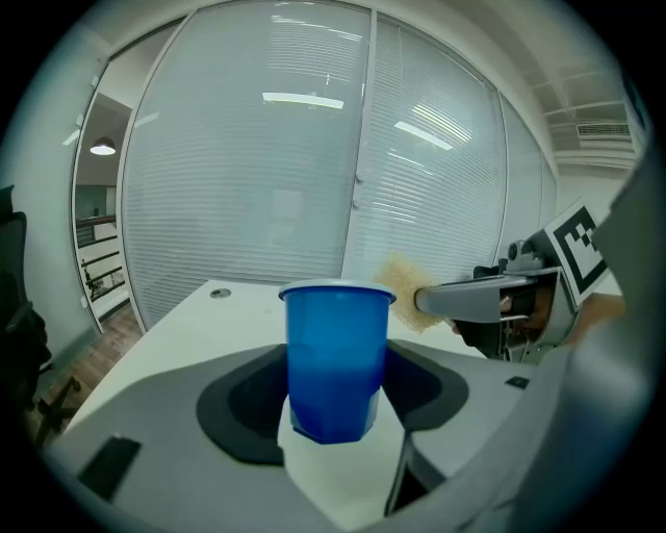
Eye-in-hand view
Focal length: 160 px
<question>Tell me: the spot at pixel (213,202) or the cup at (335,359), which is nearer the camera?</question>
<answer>cup at (335,359)</answer>
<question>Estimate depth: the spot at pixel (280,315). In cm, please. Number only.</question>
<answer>37.3</answer>
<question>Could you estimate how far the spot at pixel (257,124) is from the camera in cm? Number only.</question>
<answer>40.1</answer>
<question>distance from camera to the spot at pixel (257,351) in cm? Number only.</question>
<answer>8.6</answer>
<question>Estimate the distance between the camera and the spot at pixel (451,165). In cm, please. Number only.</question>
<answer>54.3</answer>
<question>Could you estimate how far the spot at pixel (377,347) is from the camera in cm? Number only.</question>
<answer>8.9</answer>
